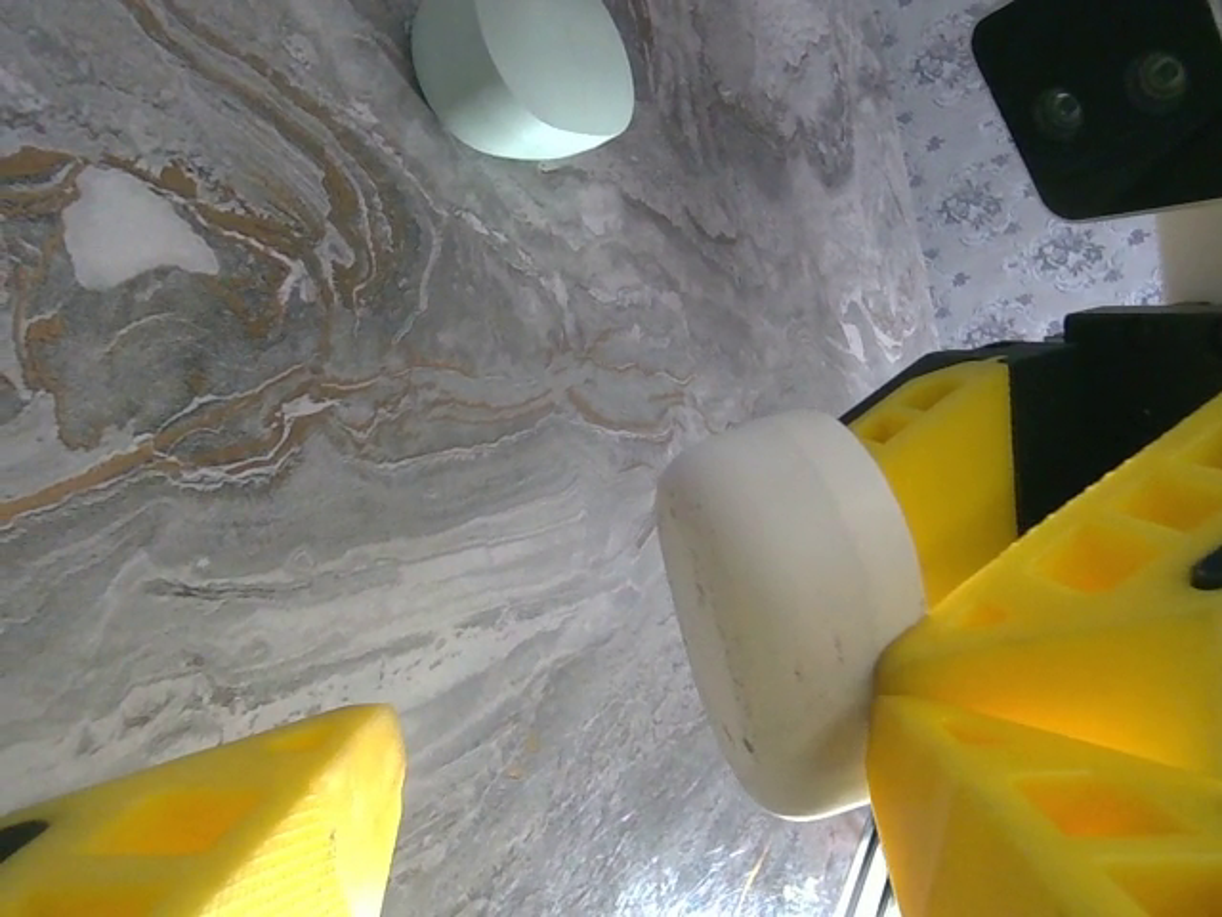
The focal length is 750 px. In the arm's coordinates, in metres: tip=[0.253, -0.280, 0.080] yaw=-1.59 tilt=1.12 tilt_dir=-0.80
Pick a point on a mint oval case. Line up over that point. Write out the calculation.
Mint oval case: pixel (526, 77)
Going straight down, the gripper lands at: (319, 715)
Offset right in the image ≈ 0.016 m
Offset up in the image ≈ 0.128 m
Image right, in the arm's axes = (cos(yaw), sin(yaw)) = (cos(-1.59), sin(-1.59)) = (-0.019, -1.000)
Image up, in the arm's axes = (-sin(yaw), cos(yaw)) = (1.000, -0.019)
Move = offset right * image right + offset up * image up = 0.016 * (-0.019, -1.000) + 0.128 * (1.000, -0.019) = (0.128, -0.018) m
New position = tip + move = (0.253, -0.280) + (0.128, -0.018) = (0.381, -0.298) m
Length of the move = sqrt(0.128^2 + (-0.018)^2) = 0.129 m
Already lined up (within 0.02 m)? 0.129 >= 0.02, so no
